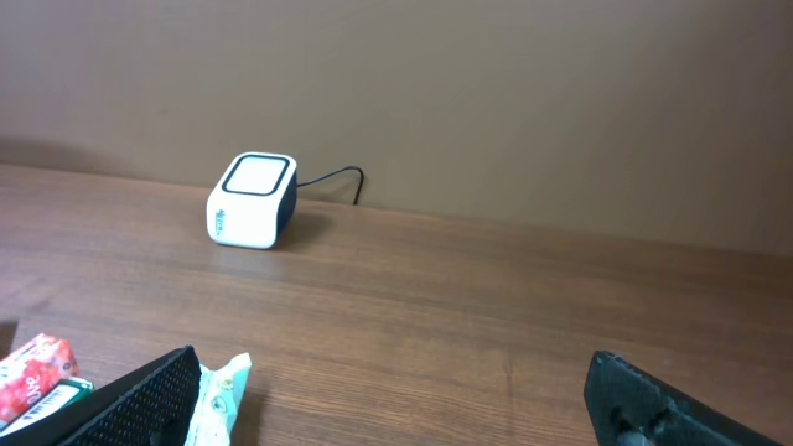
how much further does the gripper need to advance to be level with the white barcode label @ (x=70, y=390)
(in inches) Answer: 4.6 inches
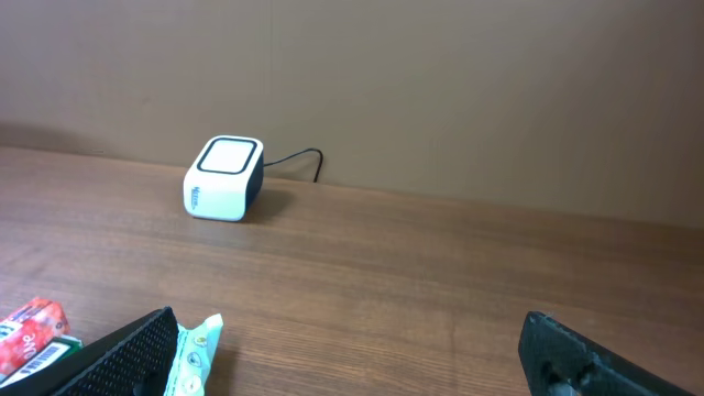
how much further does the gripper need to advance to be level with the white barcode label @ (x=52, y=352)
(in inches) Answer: 4.4 inches
